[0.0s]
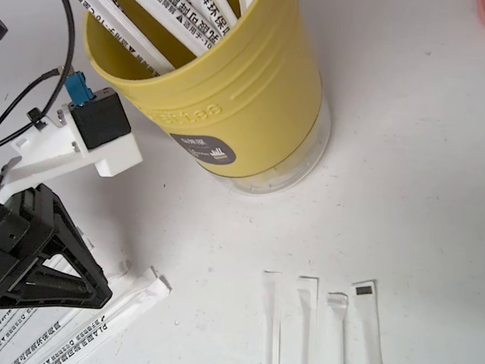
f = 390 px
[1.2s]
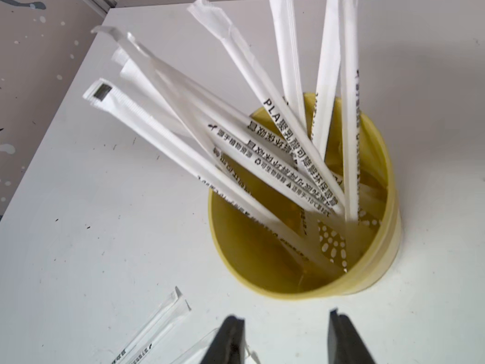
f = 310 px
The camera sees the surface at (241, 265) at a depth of 0.196 metres.
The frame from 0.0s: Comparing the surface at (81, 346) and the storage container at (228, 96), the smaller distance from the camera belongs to the storage container at (228, 96).
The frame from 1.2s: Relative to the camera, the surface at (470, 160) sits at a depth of 0.270 metres.
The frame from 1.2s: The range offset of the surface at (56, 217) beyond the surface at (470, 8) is 0.236 metres.
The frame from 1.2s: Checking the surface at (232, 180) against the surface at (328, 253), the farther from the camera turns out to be the surface at (328, 253).
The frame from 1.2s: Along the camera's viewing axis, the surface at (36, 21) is 0.642 metres out.
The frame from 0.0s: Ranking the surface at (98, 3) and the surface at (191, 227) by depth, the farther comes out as the surface at (191, 227).
